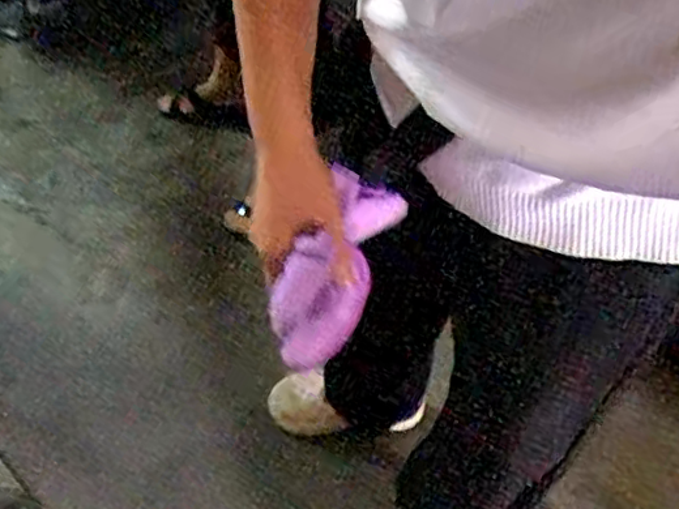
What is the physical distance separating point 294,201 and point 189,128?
907 millimetres

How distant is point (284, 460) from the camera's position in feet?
4.026

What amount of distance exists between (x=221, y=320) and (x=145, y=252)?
173 millimetres

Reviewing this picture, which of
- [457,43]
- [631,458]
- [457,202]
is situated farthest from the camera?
[631,458]

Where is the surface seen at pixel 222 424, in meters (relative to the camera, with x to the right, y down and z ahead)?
(-0.189, 0.275, 1.220)

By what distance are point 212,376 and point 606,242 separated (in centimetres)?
86.1

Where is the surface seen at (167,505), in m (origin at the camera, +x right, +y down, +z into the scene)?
(-0.257, 0.376, 1.126)

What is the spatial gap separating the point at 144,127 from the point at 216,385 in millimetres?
446

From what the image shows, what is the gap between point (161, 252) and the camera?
1.285 meters

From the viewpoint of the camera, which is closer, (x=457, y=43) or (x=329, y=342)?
(x=457, y=43)

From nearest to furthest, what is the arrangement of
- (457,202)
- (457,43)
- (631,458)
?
(457,43), (457,202), (631,458)

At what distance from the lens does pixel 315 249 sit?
52.2cm

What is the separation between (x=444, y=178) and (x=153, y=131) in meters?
0.860

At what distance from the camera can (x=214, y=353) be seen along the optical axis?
126.4 cm

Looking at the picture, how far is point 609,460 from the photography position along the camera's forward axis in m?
1.202

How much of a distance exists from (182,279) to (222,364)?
0.535 ft

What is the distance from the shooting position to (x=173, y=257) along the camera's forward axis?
1.301m

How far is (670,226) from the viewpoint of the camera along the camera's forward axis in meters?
0.479

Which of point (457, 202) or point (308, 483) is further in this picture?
point (308, 483)

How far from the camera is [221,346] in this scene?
1285mm

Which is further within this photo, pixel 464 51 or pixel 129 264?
pixel 129 264

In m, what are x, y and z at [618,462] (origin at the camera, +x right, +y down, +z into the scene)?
(0.432, 0.324, 1.200)

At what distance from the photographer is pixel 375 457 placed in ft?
4.039
